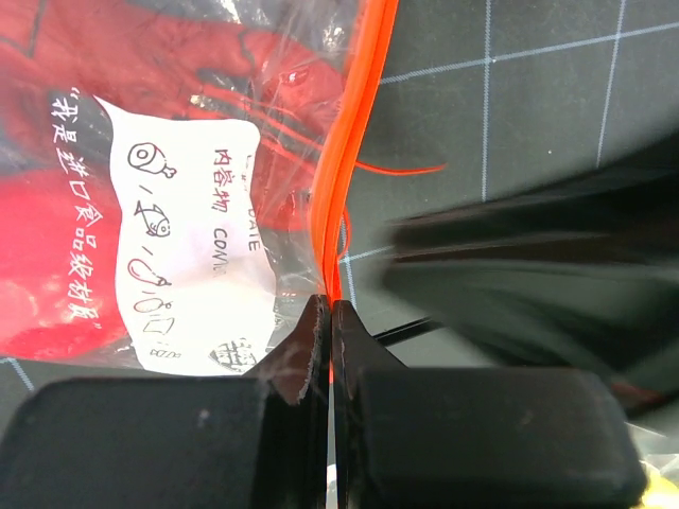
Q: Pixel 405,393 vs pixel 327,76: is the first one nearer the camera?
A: yes
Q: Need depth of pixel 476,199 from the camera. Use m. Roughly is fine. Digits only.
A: 0.30
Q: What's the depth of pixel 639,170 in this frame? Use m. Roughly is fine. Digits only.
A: 0.13
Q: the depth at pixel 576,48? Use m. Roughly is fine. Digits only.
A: 0.28
